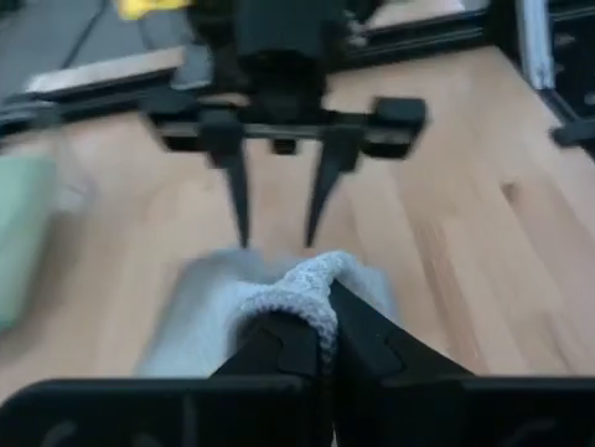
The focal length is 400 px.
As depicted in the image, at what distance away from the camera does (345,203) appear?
0.40 m

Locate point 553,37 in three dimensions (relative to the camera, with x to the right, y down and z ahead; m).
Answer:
(0.339, -0.246, 0.545)

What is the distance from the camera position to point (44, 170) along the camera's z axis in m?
0.40

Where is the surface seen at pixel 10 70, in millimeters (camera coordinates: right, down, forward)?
(-2052, -1095, 2758)

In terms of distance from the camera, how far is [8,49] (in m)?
2.98

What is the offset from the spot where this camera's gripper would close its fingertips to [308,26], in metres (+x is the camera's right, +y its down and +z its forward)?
(0.000, -0.124, 0.104)

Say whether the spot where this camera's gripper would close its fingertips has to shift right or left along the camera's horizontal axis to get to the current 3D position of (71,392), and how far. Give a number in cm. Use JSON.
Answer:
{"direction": "left", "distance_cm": 2.5}

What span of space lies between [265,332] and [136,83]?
0.62 m

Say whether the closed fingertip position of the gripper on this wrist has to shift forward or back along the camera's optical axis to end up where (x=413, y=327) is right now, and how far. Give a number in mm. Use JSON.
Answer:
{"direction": "forward", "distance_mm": 201}

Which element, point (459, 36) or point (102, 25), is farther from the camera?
point (102, 25)

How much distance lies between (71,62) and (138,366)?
9.860ft

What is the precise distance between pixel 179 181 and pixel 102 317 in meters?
0.17

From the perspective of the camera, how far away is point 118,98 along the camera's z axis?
576 millimetres

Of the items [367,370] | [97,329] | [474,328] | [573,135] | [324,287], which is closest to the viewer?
[367,370]

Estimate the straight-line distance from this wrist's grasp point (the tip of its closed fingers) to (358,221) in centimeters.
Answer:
28.1

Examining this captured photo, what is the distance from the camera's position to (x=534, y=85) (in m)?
0.48

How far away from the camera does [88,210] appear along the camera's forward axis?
17.72 inches

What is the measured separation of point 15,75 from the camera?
2688 millimetres

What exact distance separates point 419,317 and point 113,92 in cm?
53.7

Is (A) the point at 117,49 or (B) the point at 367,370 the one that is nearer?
(B) the point at 367,370

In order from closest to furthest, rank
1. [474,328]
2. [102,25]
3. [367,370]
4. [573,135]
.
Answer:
[367,370] → [474,328] → [573,135] → [102,25]

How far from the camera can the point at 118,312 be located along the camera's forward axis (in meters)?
0.36

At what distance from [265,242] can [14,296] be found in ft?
0.75

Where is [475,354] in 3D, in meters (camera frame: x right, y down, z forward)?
(0.127, 0.094, 0.292)

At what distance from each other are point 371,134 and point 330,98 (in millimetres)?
268

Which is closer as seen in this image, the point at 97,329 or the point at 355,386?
the point at 355,386

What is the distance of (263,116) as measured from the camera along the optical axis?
263 mm
